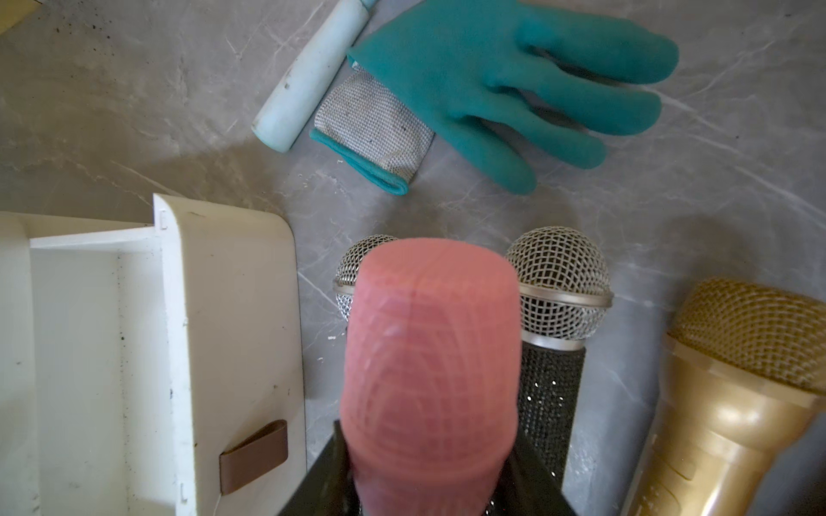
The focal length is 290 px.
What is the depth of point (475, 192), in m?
0.17
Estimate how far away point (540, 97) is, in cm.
16.0
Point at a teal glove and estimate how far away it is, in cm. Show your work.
Position in the image: (491, 89)
Edges: (364, 70), (655, 121)
Apparent span = √((655 − 364)² + (121 − 70)²) = 295 px
Actual span ≈ 14.9 cm
Depth = focal length × actual span / apparent span = 290 × 14.9 / 295 = 14.6 cm
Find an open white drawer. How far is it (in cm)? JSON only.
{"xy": [89, 334], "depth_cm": 22.6}
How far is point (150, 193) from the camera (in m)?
0.25
